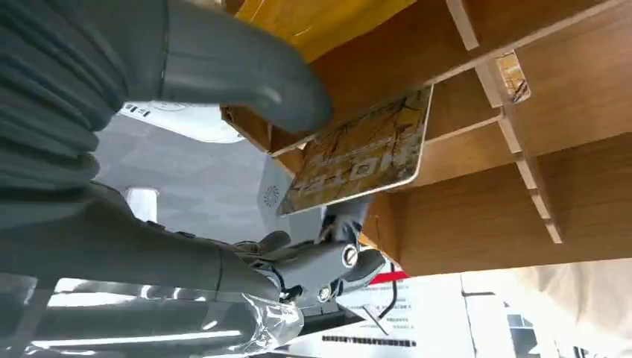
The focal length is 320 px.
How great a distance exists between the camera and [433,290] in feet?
16.279

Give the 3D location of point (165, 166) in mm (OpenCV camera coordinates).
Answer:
(-1110, -107, 2368)

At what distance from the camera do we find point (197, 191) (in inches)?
116.38

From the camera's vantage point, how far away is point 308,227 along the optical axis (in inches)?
52.33

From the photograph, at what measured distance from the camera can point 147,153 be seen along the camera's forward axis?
2.129 meters

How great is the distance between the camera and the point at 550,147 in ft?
0.597

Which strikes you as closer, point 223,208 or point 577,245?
point 577,245

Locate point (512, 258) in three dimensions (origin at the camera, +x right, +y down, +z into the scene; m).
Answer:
(0.112, 0.044, 0.183)

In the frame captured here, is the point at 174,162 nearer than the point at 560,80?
No

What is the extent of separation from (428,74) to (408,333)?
18.505ft

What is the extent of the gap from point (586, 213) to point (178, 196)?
3263 mm

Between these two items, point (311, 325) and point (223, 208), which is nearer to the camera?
point (311, 325)

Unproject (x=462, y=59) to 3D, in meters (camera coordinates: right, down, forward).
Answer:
(0.046, -0.038, 0.101)

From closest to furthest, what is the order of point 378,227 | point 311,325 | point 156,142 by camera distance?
point 378,227, point 311,325, point 156,142

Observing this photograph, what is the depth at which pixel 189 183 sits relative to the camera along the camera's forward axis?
2.762 meters

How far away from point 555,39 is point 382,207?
0.138 metres

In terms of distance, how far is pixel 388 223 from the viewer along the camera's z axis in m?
0.233

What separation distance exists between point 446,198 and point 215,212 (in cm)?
377.7

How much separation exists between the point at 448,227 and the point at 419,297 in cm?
539.1

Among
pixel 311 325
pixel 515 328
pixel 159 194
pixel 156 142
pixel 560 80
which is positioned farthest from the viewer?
pixel 515 328

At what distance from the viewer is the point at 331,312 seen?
123.9 cm

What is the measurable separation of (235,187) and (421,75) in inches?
115.37

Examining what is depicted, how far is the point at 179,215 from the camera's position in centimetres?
375.3
